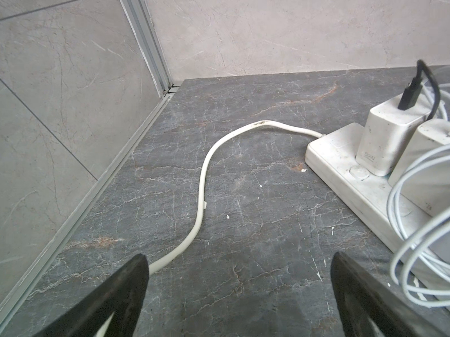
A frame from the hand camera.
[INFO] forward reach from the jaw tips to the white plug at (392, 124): 9 cm
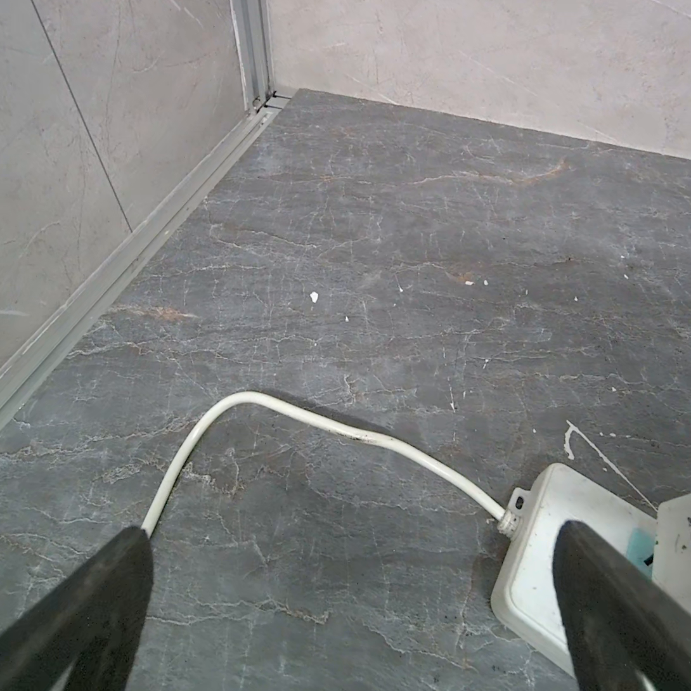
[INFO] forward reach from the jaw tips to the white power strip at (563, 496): 10 cm
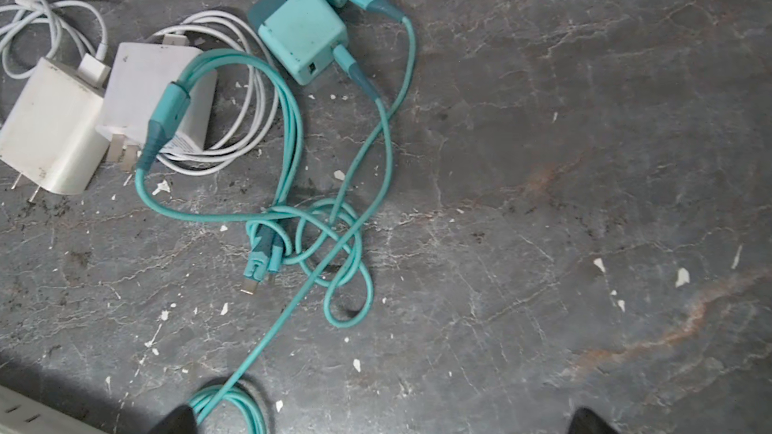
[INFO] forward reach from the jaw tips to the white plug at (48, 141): 15 cm
